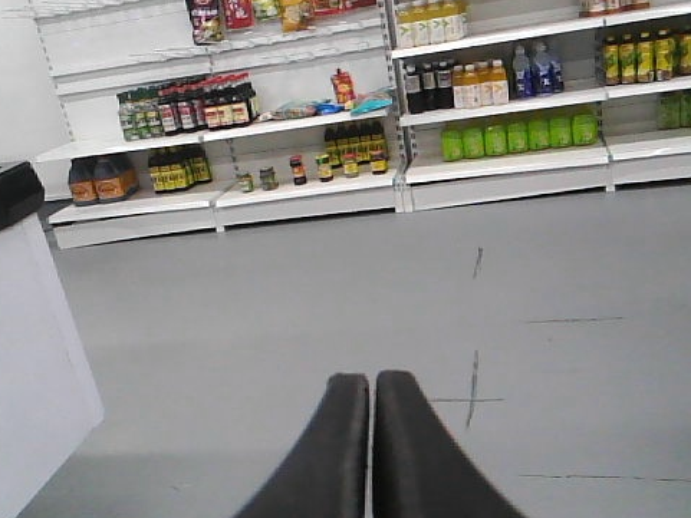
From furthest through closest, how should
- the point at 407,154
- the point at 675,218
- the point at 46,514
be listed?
1. the point at 407,154
2. the point at 675,218
3. the point at 46,514

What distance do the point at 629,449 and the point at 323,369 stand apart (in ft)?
2.79

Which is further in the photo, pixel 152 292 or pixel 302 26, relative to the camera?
pixel 302 26

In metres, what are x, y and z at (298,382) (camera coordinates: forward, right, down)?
(1.981, -0.131, 0.344)

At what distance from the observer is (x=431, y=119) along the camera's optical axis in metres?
3.11

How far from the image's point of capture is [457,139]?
3247mm

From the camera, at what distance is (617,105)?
3.21 metres

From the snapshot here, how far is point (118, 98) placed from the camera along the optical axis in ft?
11.55

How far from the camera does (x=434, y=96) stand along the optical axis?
10.405 ft

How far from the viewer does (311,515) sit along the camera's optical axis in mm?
75

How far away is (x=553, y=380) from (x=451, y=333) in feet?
1.28

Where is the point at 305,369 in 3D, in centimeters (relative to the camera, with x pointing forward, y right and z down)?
(204.2, -11.4, 31.8)

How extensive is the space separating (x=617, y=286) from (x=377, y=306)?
2.493 ft

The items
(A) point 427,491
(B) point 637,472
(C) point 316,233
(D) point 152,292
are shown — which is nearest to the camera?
(A) point 427,491

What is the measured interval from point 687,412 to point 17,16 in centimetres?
353.4

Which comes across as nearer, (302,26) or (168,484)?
(168,484)

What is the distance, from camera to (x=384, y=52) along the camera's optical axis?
336.6 centimetres

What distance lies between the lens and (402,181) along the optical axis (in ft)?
10.46

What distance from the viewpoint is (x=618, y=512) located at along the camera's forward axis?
52.53 inches

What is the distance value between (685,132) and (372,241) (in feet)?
4.85

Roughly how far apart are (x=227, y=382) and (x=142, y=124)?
74.28 inches

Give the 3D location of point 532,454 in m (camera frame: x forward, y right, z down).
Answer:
(1.533, 0.404, 0.423)

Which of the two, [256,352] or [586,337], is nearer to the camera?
[586,337]
